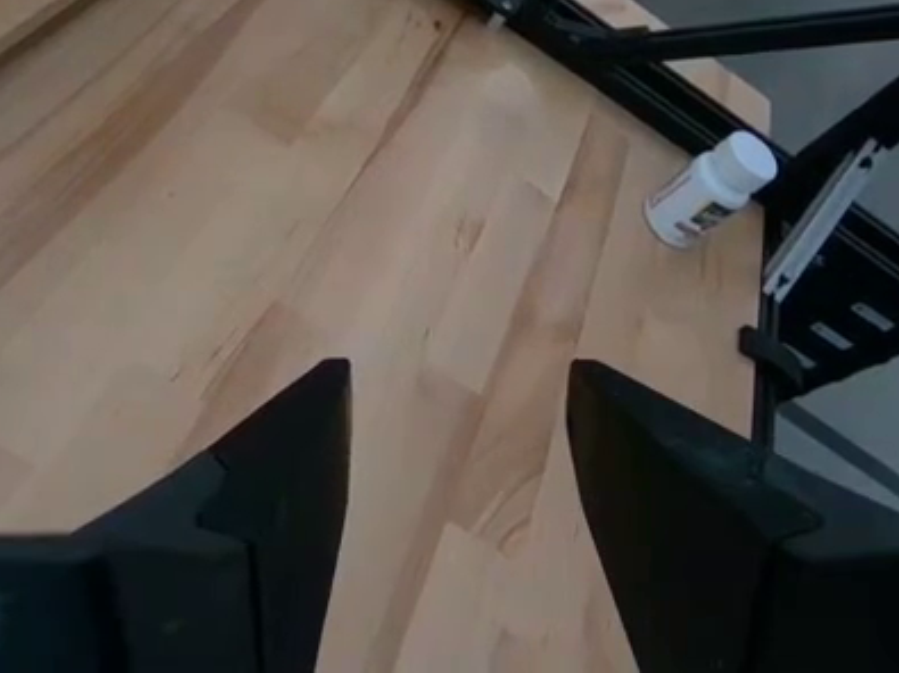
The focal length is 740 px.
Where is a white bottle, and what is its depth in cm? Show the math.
Location: (718, 185)
Endpoints: (653, 230), (766, 147)
Apparent size = √((766 - 653)² + (230 - 147)²) = 140 px
True size ≈ 10.2 cm
Distance = focal length × true size / apparent size = 740 × 10.2 / 140 = 53.9 cm
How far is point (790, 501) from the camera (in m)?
0.065
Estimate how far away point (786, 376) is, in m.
0.568
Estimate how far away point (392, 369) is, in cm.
42.3
